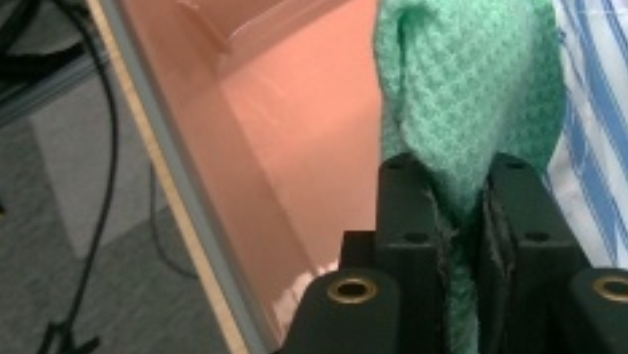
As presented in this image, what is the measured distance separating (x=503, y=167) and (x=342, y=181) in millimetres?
162

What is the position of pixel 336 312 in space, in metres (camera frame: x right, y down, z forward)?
(0.003, 0.016, 0.071)

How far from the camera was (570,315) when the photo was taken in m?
0.07

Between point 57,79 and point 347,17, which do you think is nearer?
point 347,17

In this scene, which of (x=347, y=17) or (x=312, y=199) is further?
(x=347, y=17)

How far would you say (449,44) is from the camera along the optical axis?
0.314ft

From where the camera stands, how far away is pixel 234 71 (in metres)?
0.30

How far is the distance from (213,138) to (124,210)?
1024mm

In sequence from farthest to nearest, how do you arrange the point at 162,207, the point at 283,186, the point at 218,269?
the point at 162,207 → the point at 283,186 → the point at 218,269

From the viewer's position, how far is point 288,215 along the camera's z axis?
0.861 feet

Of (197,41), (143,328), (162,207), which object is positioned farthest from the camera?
(162,207)

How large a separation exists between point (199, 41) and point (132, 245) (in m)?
0.94

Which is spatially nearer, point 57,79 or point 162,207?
point 162,207

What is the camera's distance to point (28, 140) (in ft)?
4.45

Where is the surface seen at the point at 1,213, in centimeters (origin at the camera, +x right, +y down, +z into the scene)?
(-62.7, 7.7, 130.1)

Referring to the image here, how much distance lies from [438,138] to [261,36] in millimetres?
224

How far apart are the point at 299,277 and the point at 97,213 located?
1.08 meters

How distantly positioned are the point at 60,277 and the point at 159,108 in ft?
3.61

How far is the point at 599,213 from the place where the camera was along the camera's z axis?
11.9 cm

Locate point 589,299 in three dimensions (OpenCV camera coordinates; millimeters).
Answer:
(34, 15, 66)

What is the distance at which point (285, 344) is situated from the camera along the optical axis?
2.59 inches

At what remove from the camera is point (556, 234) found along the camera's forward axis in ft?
0.26

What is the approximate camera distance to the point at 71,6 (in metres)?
1.44
